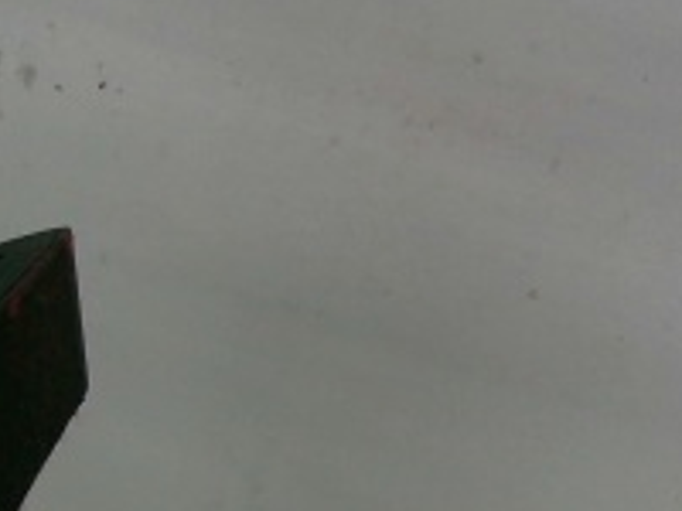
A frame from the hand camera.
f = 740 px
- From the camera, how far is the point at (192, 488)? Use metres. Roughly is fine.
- Estimated at 0.24 m.
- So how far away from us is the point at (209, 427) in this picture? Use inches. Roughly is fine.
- It's about 9 in away.
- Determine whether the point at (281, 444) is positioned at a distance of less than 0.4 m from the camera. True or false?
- true
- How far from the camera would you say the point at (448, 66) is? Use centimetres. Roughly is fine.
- It's roughly 20 cm from the lens.
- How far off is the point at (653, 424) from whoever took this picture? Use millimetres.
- Depth: 211 mm.
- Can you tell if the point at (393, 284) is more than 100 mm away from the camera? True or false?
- true
